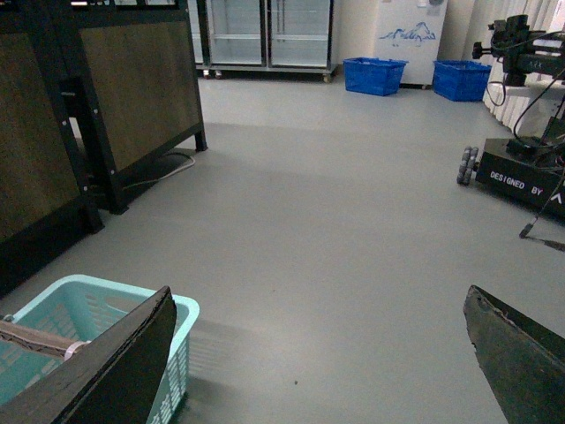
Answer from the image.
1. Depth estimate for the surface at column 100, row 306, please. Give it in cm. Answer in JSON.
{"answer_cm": 63.0}
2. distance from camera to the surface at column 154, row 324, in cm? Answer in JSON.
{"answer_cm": 8.5}
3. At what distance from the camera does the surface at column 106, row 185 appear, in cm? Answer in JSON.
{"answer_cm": 118.9}
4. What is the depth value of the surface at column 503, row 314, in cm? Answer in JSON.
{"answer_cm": 8.4}
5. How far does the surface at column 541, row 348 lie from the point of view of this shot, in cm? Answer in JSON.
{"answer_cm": 7.3}
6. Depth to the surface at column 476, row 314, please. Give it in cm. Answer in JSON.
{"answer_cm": 9.2}
